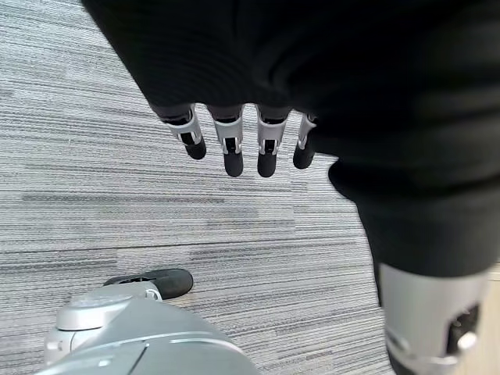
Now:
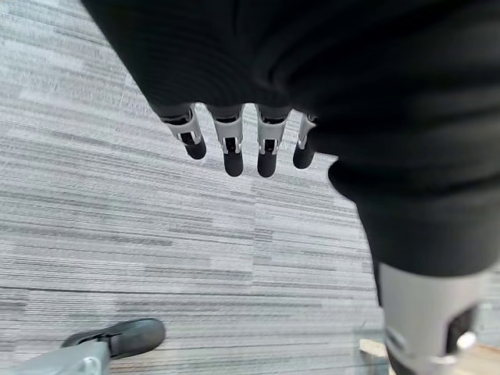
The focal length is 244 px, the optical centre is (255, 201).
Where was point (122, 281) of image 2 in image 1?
[195, 233]
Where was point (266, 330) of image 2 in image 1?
[320, 263]
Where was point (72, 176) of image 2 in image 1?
[133, 144]
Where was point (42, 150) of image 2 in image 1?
[101, 122]
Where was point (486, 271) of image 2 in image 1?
on the gripper
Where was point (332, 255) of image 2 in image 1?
hidden
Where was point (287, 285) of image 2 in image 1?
[331, 224]
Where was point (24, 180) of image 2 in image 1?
[92, 152]
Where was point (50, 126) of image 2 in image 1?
[103, 99]
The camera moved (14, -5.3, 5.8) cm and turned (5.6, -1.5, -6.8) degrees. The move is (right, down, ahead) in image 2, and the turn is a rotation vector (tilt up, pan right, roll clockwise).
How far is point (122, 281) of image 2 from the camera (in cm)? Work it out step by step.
Same point in image 1: (195, 233)
Lens distortion: small
Without the rotation = (195, 233) rotated by (-5.6, 1.5, 6.8) degrees = (196, 250)
Parallax in x = 196 - 122 = 74 px
Pixels from centre = 196 - 255 = -59 px
Depth = (focal length * move right - pixels from centre * move ahead) / parallax = (244 * 14 - (-59) * 5.8) / 74 = (3416 - (-342.2)) / 74 = 3758.2 / 74 = 50.8 cm
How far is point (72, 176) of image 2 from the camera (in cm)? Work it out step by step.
Same point in image 1: (133, 144)
Lens distortion: small
Without the rotation = (133, 144) rotated by (-5.6, 1.5, 6.8) degrees = (149, 156)
Parallax in x = 149 - 72 = 77 px
Pixels from centre = 149 - 255 = -106 px
Depth = (focal length * move right - pixels from centre * move ahead) / parallax = (244 * 14 - (-106) * 5.8) / 77 = (3416 - (-614.8)) / 77 = 4030.8 / 77 = 52.3 cm
